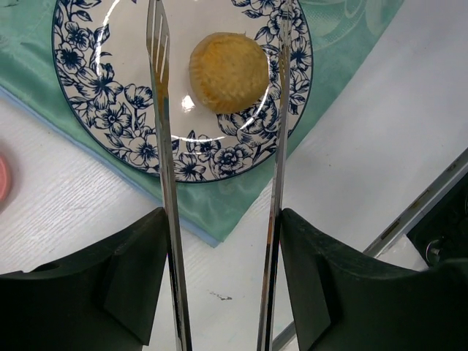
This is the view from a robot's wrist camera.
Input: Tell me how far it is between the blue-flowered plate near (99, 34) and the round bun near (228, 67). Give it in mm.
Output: Roughly 111 mm
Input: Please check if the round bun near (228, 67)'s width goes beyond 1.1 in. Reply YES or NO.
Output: YES
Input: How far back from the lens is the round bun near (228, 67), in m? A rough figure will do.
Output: Roughly 0.22 m
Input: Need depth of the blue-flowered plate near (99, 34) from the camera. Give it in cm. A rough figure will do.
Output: Roughly 23 cm
